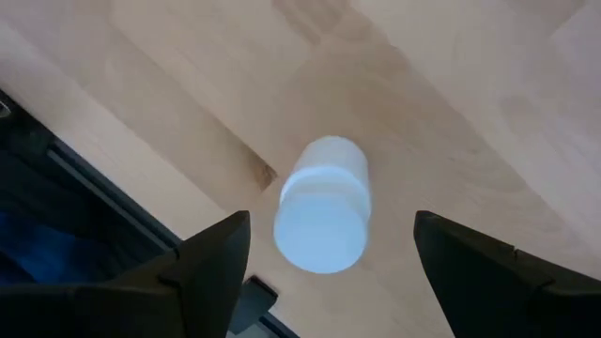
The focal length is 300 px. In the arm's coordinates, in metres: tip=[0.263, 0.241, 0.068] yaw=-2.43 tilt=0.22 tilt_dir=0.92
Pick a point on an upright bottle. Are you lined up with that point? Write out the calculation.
Upright bottle: at (324, 215)
Spot straight below the gripper: (333, 214)
Offset right in the image ≈ -0.003 m
Offset up in the image ≈ -0.001 m
Image right, in the arm's axes = (cos(yaw), sin(yaw)) = (cos(-2.43), sin(-2.43)) = (-0.757, -0.653)
Image up, in the arm's axes = (-sin(yaw), cos(yaw)) = (0.653, -0.757)
Move = offset right × image right + offset up × image up = -0.003 × (-0.757, -0.653) + (-0.001) × (0.653, -0.757) = (0.002, 0.003) m
Goal = tip + move = (0.263, 0.241) + (0.002, 0.003) = (0.265, 0.244) m
Length of the move = √(0.002² + 0.003²) = 0.004 m
Lined up (within 0.02 m)? 0.004 < 0.02, so yes
